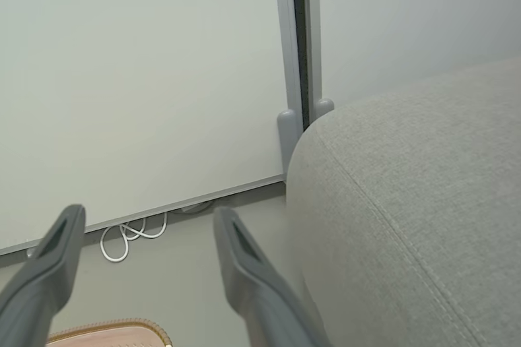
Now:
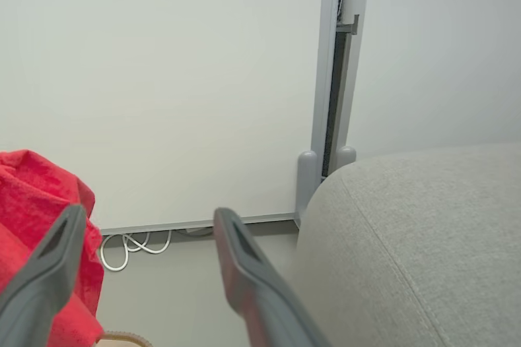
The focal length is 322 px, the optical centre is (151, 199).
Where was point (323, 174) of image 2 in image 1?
[304, 130]
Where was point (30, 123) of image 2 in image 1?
[4, 131]
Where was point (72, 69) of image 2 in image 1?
[35, 69]
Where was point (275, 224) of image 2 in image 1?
[265, 189]
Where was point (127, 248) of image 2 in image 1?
[125, 237]
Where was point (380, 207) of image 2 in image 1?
[354, 153]
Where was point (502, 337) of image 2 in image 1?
[484, 259]
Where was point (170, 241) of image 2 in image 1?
[167, 223]
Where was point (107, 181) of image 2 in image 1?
[93, 175]
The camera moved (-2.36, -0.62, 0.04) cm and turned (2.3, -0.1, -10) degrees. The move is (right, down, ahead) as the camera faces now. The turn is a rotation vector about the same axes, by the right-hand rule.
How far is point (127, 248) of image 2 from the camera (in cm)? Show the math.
Same point in image 1: (125, 237)
Lens distortion: small
Corrected for the turn = (125, 237) rotated by (-2.3, 0.1, 10) degrees = (118, 245)
Shift in x = 118 − 127 = -9 px, too small to triangulate
Depth by eye ≈ 89.7 cm
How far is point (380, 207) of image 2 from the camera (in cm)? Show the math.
Same point in image 1: (354, 153)
Lens distortion: small
Corrected for the turn = (354, 153) rotated by (-2.3, 0.1, 10) degrees = (358, 202)
Shift in x = 358 − 380 = -22 px
Pixels from centre = 358 − 151 = 207 px
Depth = (focal length × move right − pixels from centre × move ahead) / shift = (322 × (-2.36) − 207 × 0.04) / (-22) = (-759.92 − 8.28) / (-22) = -768.2 / (-22) = 34.9 cm
